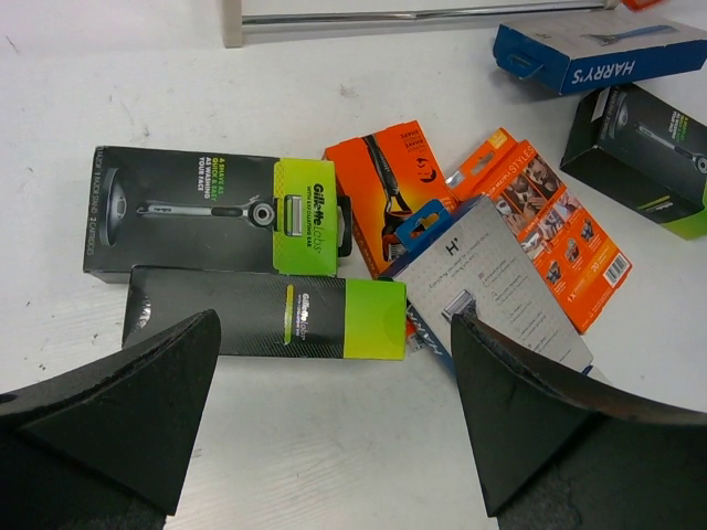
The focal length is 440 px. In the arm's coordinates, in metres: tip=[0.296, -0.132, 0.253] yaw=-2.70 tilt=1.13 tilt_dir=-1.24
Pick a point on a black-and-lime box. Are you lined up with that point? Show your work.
Black-and-lime box: at (276, 315)
Where the gripper would land if lowered straight down: (296, 344)
Error right in the image ~ -0.013 m
Error up in the image ~ 0.018 m
Image right, in the arm's axes = (cos(yaw), sin(yaw)) = (cos(-2.70), sin(-2.70)) = (-0.904, -0.427)
Image up, in the arm's axes = (-sin(yaw), cos(yaw)) = (0.427, -0.904)
Move = error right * image right + error up * image up = -0.013 * (-0.904, -0.427) + 0.018 * (0.427, -0.904) = (0.019, -0.011) m
Target = tip + move = (0.296, -0.132) + (0.019, -0.011) = (0.315, -0.143) m
Length of the move = sqrt(0.019**2 + (-0.011)**2) = 0.022 m
Lined up (within 0.02 m)? 0.022 >= 0.02, so no
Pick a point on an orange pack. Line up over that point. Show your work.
Orange pack: at (582, 267)
Where the gripper would land if lowered straight down: (296, 344)
Error right in the image ~ 0.283 m
Error up in the image ~ 0.084 m
Image right, in the arm's axes = (cos(yaw), sin(yaw)) = (cos(-2.70), sin(-2.70)) = (-0.904, -0.427)
Image up, in the arm's axes = (-sin(yaw), cos(yaw)) = (0.427, -0.904)
Move = error right * image right + error up * image up = 0.283 * (-0.904, -0.427) + 0.084 * (0.427, -0.904) = (-0.220, -0.197) m
Target = tip + move = (0.296, -0.132) + (-0.220, -0.197) = (0.076, -0.329) m
Length of the move = sqrt((-0.220)**2 + (-0.197)**2) = 0.295 m
Lined up before the move (within 0.02 m)? 0.295 >= 0.02, so no
